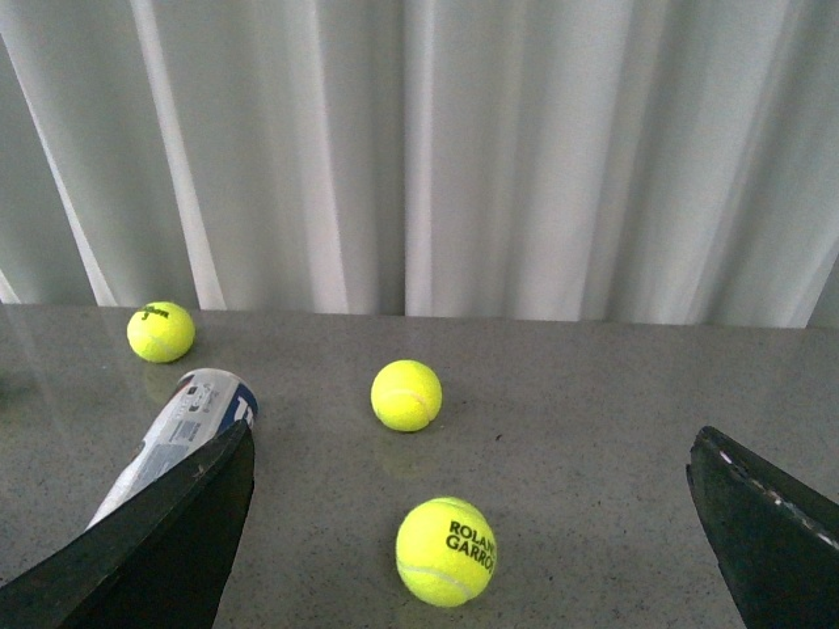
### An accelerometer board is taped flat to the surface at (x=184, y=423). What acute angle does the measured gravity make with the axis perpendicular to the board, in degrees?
6

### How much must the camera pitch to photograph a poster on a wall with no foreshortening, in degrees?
29

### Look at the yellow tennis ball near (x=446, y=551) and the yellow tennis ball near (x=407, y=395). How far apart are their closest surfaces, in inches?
5.0

